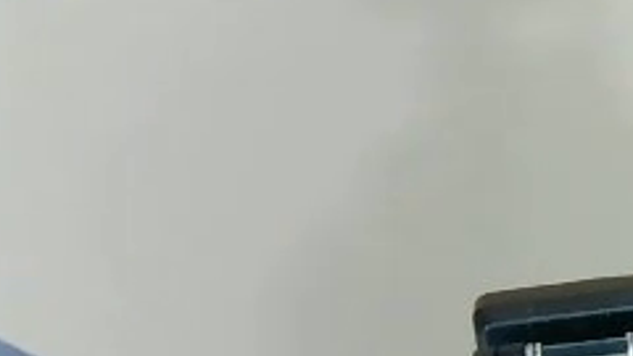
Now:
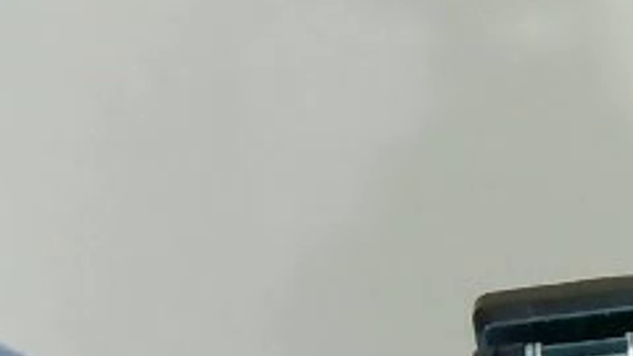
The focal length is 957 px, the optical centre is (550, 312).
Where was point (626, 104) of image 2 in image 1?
[627, 101]
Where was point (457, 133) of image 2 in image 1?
[457, 130]
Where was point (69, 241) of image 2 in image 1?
[68, 238]
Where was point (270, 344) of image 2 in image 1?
[269, 341]
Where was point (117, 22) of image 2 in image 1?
[116, 18]
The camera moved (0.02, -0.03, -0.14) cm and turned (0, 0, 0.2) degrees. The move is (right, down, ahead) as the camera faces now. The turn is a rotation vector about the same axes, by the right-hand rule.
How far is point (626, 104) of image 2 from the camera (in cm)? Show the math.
In image 1: (627, 101)
Lens distortion: small
With the camera's turn undone = (627, 101) rotated by (0, 0, -0.2) degrees = (626, 101)
Parallax in y = 101 - 104 = -3 px, too small to triangulate
Depth ~ 35.8 cm
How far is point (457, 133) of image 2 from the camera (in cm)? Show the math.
In image 1: (457, 130)
Lens distortion: small
With the camera's turn undone = (457, 130) rotated by (0, 0, -0.2) degrees = (456, 130)
Parallax in y = 130 - 133 = -3 px, too small to triangulate
Depth ~ 36.5 cm
